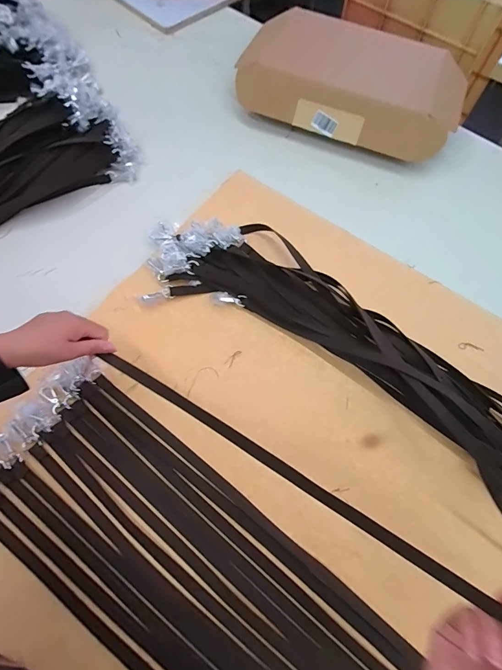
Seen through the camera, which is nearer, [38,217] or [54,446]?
[54,446]

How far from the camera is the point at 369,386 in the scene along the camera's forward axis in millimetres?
558

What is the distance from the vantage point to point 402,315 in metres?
0.636

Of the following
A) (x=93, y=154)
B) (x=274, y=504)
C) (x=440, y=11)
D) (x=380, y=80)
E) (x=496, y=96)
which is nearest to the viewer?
(x=274, y=504)

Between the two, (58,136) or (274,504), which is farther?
(58,136)

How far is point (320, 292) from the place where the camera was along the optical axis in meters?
0.603

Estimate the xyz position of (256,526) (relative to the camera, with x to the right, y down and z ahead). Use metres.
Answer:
(0.007, 0.255, 0.472)

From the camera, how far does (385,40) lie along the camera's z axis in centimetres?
77.8

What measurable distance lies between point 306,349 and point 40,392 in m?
0.407

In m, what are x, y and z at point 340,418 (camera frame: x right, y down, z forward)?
(0.136, 0.128, 0.538)

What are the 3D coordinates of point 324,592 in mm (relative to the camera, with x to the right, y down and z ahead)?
(92, 318, 437)

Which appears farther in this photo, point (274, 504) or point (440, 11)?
point (440, 11)

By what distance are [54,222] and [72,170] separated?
0.102 metres

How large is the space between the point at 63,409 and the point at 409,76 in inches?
38.01

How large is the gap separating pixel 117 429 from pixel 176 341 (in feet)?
0.517

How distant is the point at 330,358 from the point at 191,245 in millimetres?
302

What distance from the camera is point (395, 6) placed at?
1.014 m

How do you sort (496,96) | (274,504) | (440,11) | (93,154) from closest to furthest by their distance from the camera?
(274,504), (93,154), (440,11), (496,96)

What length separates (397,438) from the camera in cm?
52.6

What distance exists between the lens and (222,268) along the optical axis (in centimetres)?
61.7

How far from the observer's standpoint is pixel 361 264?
0.681 metres

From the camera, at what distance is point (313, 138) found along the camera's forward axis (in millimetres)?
754

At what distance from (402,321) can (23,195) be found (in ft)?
2.344
